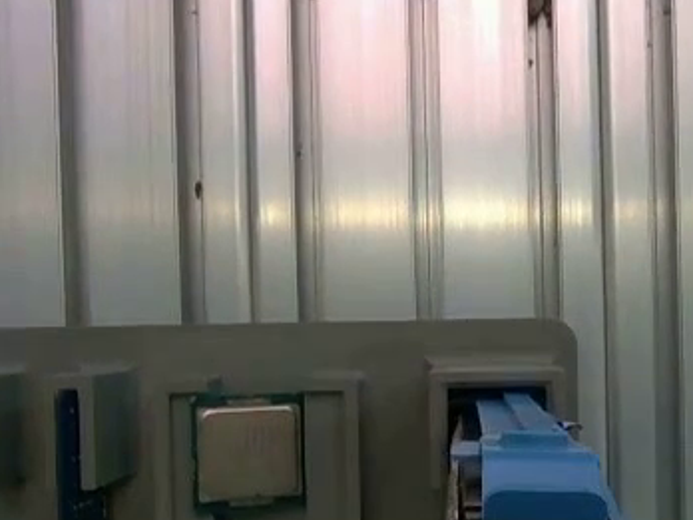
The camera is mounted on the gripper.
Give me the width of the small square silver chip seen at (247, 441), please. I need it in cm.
3 centimetres
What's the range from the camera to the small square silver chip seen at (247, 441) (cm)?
25 centimetres
